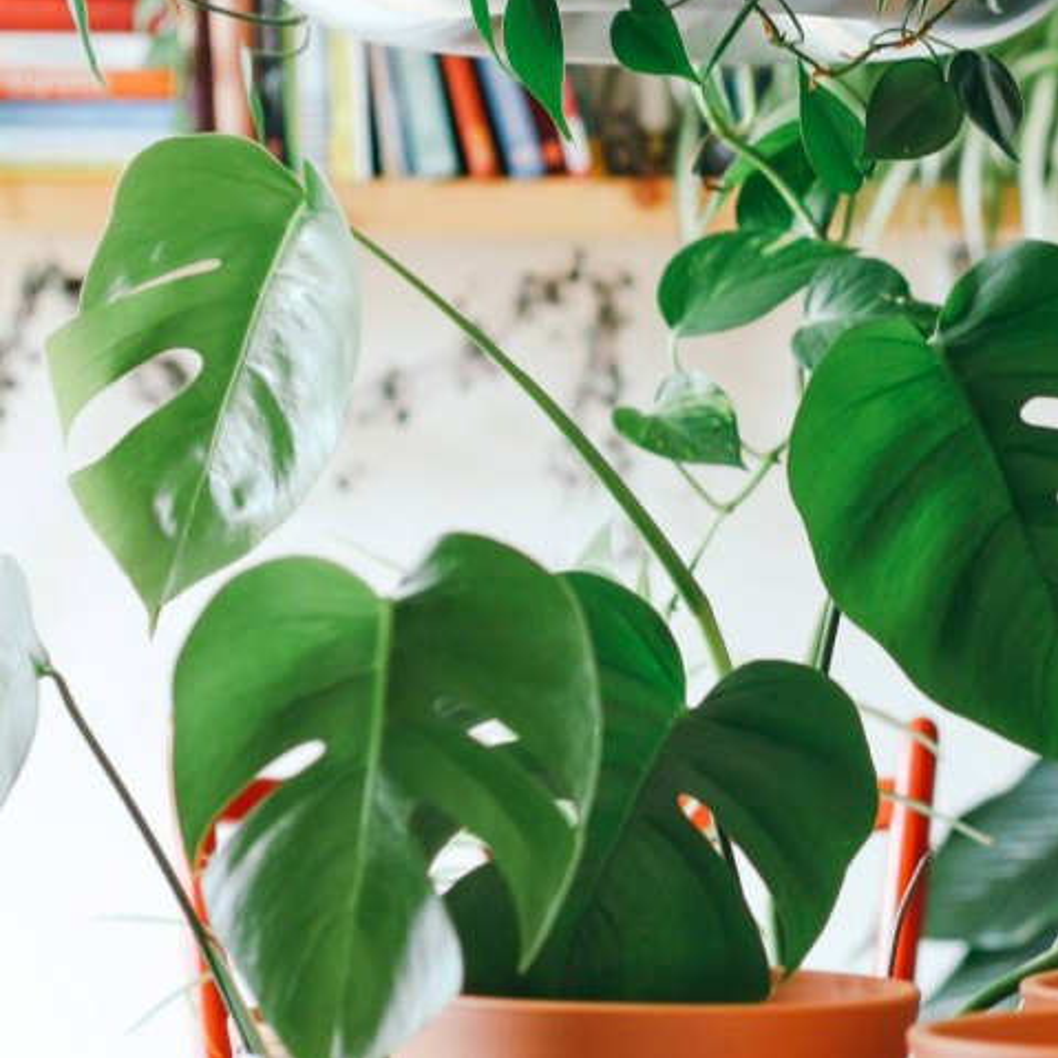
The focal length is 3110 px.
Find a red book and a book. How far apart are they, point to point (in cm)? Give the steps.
Red book: at (471, 118), depth ≈ 365.4 cm
Book: at (387, 115), depth ≈ 364.9 cm
Gap in the image plane ≈ 9.8 cm
Depth gap = 365.4 - 364.9 = 0.5 cm
Distance = √(gap in the image plane² + depth gap²) = √(9.8² + 0.5²) = 9.8 cm
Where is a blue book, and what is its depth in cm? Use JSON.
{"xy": [425, 113], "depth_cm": 364.0}
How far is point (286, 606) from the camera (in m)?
1.379
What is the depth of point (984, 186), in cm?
361.7
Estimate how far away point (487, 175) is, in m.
3.649
